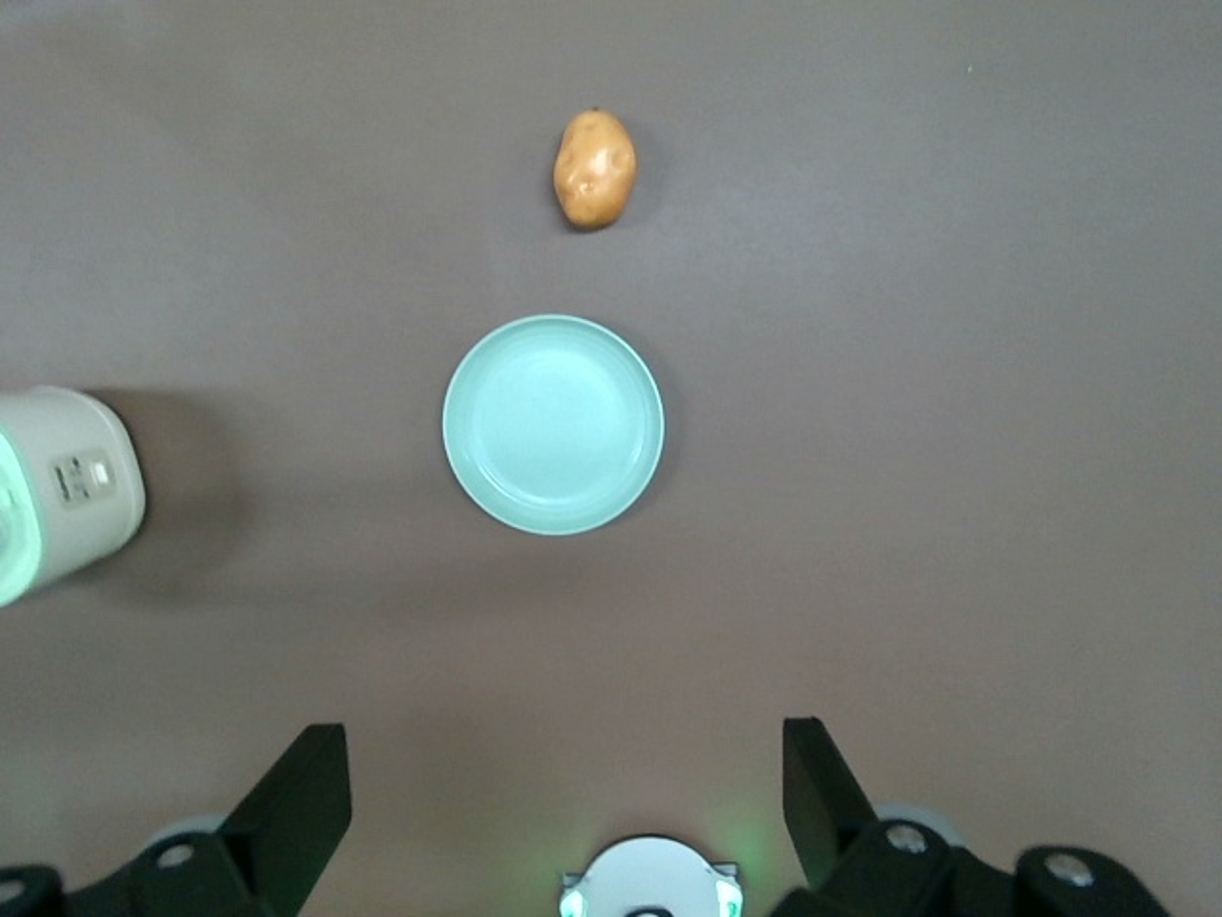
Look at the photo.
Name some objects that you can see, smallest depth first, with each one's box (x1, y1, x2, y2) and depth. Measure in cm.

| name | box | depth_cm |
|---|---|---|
| white round device | [0, 388, 145, 606] | 58.5 |
| brown potato | [554, 109, 636, 229] | 59.0 |
| light blue plate | [443, 315, 664, 535] | 67.4 |

